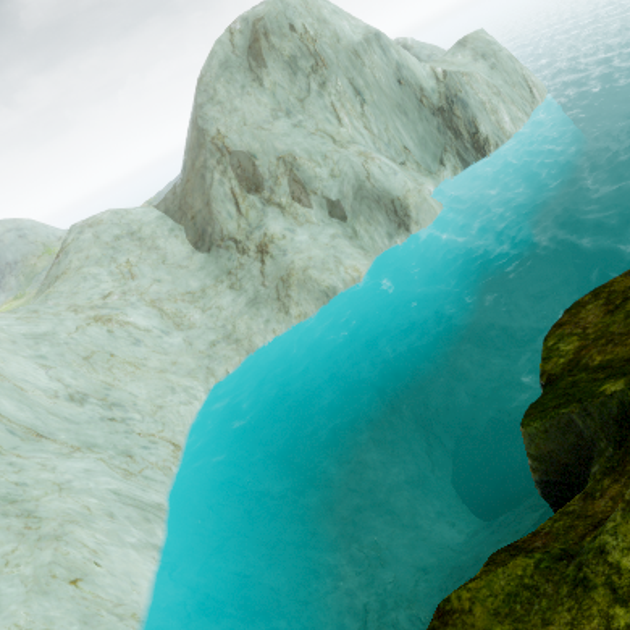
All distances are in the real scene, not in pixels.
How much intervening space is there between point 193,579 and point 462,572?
25.5ft

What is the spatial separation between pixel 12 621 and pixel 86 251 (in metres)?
19.6

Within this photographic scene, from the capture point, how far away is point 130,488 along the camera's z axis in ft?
54.5

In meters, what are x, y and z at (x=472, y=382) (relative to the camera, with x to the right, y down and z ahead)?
(7.14, 2.95, 22.53)

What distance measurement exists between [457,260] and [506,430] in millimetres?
9655

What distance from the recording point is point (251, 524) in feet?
59.0

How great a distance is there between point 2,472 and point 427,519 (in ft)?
45.5

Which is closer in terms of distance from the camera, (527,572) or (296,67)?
(527,572)

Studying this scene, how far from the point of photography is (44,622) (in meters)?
12.5

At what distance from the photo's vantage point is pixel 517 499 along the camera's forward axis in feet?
61.8

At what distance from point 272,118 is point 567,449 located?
27.2 meters

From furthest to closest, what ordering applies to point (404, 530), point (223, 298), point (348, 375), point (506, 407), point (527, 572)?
point (223, 298) > point (348, 375) > point (506, 407) > point (404, 530) > point (527, 572)

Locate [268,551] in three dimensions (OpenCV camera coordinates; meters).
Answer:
(-1.35, 7.54, 17.15)

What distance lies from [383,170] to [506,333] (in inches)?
427

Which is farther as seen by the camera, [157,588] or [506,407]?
[506,407]

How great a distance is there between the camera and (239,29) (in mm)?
30547

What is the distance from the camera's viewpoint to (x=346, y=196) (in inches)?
1049

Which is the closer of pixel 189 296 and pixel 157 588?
pixel 157 588

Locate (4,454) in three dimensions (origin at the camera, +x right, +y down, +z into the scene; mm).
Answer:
(-8564, 3863, 15871)

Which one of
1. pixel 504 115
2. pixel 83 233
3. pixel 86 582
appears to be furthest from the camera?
pixel 504 115

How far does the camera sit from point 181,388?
2197 centimetres

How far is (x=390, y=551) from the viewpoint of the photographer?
17.8 meters

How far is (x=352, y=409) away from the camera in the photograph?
22480mm
